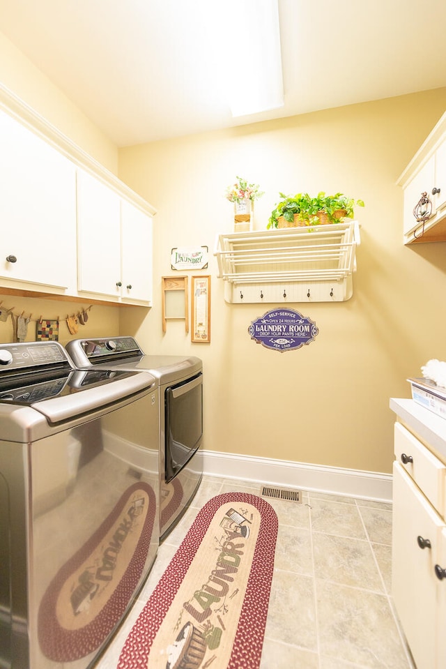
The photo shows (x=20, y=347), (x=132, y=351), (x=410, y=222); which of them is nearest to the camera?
(x=20, y=347)

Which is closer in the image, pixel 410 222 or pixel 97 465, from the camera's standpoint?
pixel 97 465

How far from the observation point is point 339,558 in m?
1.42

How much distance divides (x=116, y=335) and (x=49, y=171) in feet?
4.37

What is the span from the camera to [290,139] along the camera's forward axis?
2.01m

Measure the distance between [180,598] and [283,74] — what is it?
2.81 m

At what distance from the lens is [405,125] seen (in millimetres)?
1808

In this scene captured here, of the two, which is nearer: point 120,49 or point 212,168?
point 120,49

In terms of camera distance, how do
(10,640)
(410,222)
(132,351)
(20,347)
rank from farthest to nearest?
1. (132,351)
2. (410,222)
3. (20,347)
4. (10,640)

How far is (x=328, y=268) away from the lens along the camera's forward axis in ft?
6.40

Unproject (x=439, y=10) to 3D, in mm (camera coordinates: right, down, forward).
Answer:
(1041, -1560, 1321)

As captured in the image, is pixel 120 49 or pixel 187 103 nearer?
pixel 120 49

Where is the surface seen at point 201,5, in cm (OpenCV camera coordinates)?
(-10, -157, 131)

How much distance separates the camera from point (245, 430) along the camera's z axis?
7.07 feet

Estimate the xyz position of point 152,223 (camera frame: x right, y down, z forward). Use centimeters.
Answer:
(-59, -93, 230)

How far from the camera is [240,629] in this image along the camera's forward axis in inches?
42.2

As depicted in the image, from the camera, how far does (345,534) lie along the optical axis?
62.6 inches

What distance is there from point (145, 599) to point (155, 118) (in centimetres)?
288

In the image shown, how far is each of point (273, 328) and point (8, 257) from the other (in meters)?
1.59

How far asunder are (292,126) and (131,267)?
1560 millimetres

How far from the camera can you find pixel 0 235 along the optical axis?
43.9 inches

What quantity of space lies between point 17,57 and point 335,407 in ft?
9.39

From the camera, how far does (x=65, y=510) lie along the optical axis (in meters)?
0.83
